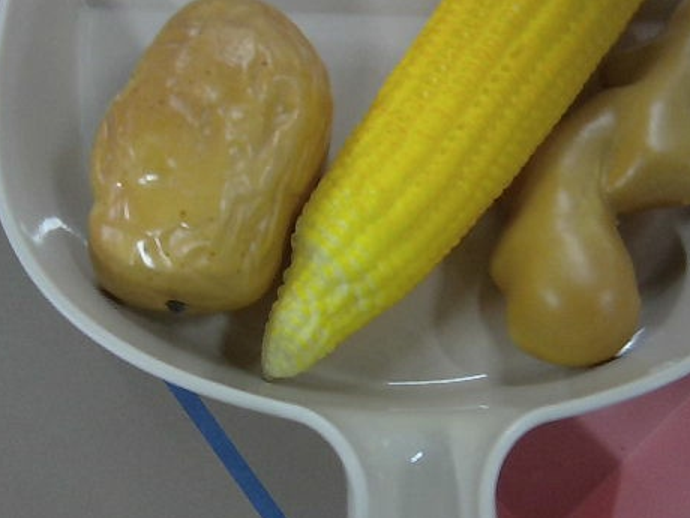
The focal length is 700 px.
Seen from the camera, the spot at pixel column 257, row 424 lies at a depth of 364 mm.
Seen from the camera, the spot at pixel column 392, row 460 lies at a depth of 155 mm.
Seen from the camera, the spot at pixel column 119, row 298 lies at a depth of 197 mm.
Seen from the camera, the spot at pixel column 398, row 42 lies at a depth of 234 mm.
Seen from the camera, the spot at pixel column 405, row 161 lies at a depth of 193 mm.
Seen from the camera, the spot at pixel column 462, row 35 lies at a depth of 197 mm.
